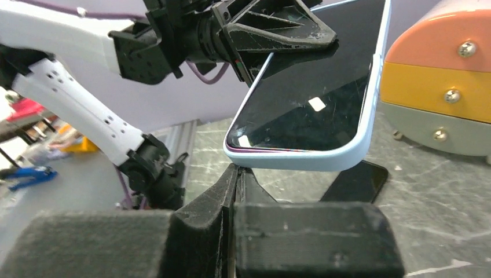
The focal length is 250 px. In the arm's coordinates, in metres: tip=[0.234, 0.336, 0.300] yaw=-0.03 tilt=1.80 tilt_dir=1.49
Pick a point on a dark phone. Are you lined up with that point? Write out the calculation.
Dark phone: at (358, 182)
Where the gripper would land, going straight down: (240, 169)
Error right in the picture ≈ 0.144 m
Error up in the picture ≈ 0.211 m, ignoring height (the point only appears below the landing spot because of the viewpoint)
Picture right, in the arm's axes = (cos(yaw), sin(yaw)) = (cos(-0.03), sin(-0.03)) = (1.000, -0.030)
Picture up, in the arm's axes = (-sin(yaw), cos(yaw)) = (0.030, 1.000)
Move = error right × picture right + error up × picture up = 0.144 × (1.000, -0.030) + 0.211 × (0.030, 1.000) = (0.150, 0.207) m
New position = tip + move = (0.234, 0.336) + (0.150, 0.207) = (0.384, 0.543) m
Distance to move = √(0.150² + 0.207²) = 0.256 m
Lined up (within 0.02 m)? 0.256 ≥ 0.02, so no
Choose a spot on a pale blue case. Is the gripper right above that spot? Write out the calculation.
Pale blue case: at (338, 159)
Where the gripper would land, going straight down: (240, 169)
Error right in the picture ≈ 0.049 m
Error up in the picture ≈ -0.033 m, ignoring height (the point only appears above the landing spot because of the viewpoint)
Picture right, in the arm's axes = (cos(yaw), sin(yaw)) = (cos(-0.03), sin(-0.03)) = (1.000, -0.030)
Picture up, in the arm's axes = (-sin(yaw), cos(yaw)) = (0.030, 1.000)
Move = error right × picture right + error up × picture up = 0.049 × (1.000, -0.030) + (-0.033) × (0.030, 1.000) = (0.048, -0.034) m
New position = tip + move = (0.234, 0.336) + (0.048, -0.034) = (0.282, 0.302) m
Distance to move = √(0.048² + (-0.034)²) = 0.059 m
Lined up (within 0.02 m)? 0.059 ≥ 0.02, so no
